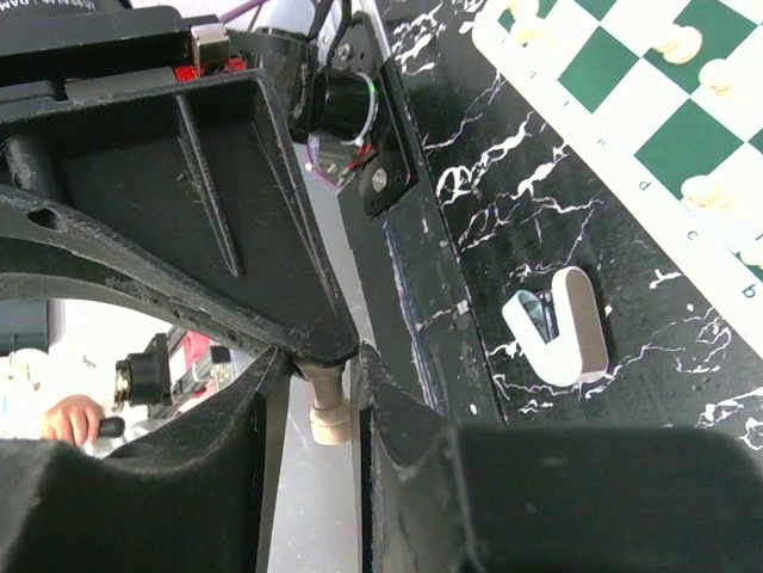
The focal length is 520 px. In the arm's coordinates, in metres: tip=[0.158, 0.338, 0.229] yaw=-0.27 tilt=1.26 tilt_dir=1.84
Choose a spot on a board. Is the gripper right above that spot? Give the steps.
Board: pixel (650, 128)
Spot straight below the gripper: (675, 342)
Gap right in the picture ≈ -0.003 m
Gap up in the picture ≈ 0.113 m
Picture right, in the arm's axes = (cos(yaw), sin(yaw)) = (cos(-0.27), sin(-0.27)) = (0.964, -0.267)
Picture up, in the arm's axes = (-sin(yaw), cos(yaw)) = (0.267, 0.964)
Move = gap right × picture right + gap up × picture up = -0.003 × (0.964, -0.267) + 0.113 × (0.267, 0.964) = (0.027, 0.110) m
Goal = tip + move = (0.158, 0.338) + (0.027, 0.110) = (0.185, 0.448) m
Distance to move = √(0.027² + 0.110²) = 0.113 m
Lined up (within 0.02 m)? 0.113 ≥ 0.02, so no
